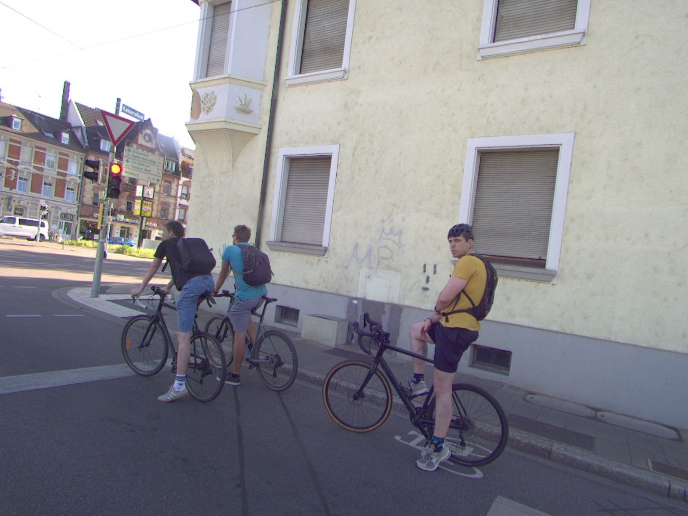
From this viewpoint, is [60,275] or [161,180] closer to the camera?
[161,180]

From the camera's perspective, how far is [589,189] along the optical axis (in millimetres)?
5874

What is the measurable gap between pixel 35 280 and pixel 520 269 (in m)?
12.9

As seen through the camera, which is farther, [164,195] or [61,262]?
[164,195]

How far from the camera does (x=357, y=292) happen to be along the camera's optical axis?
25.4ft

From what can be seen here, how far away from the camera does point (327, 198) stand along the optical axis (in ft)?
27.0

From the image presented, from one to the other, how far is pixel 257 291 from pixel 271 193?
14.2ft

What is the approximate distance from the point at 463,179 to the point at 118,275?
1523 centimetres

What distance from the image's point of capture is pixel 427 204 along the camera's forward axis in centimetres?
713

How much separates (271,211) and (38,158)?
55.8m

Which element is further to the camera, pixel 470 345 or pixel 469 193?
pixel 469 193

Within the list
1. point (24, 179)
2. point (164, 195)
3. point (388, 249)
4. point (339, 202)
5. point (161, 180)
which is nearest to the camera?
point (388, 249)

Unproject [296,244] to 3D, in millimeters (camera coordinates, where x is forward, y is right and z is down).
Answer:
(8688, -960, -259)

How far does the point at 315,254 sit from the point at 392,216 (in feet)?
5.63

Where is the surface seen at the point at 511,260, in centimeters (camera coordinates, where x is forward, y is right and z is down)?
(655, 261, 4)

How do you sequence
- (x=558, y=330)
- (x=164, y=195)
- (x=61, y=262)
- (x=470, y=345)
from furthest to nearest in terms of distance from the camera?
(x=164, y=195) → (x=61, y=262) → (x=558, y=330) → (x=470, y=345)

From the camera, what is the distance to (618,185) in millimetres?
5705

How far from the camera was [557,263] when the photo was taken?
236 inches

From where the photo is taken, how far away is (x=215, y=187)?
1000 cm

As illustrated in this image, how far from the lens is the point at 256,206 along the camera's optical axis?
9277mm

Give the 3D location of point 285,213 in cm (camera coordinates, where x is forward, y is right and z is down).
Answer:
(897, -122, -90)

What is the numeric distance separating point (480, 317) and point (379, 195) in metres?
4.48

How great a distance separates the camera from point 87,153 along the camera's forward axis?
5563 centimetres
